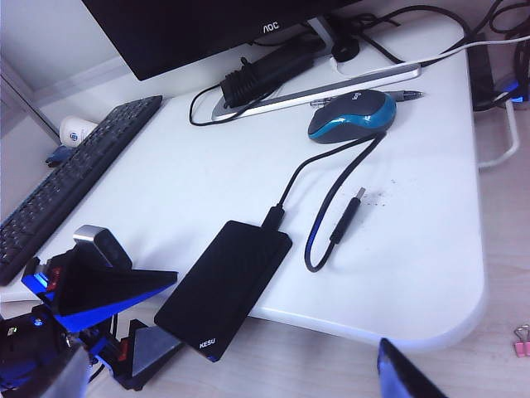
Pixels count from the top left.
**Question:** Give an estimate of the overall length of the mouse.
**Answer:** Around 9.3 cm long.

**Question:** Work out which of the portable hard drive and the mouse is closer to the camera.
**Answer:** The portable hard drive is nearer.

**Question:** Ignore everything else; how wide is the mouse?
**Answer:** That'd be about 5.0 cm.

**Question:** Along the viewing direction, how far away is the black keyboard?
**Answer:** 61.2 cm from the camera.

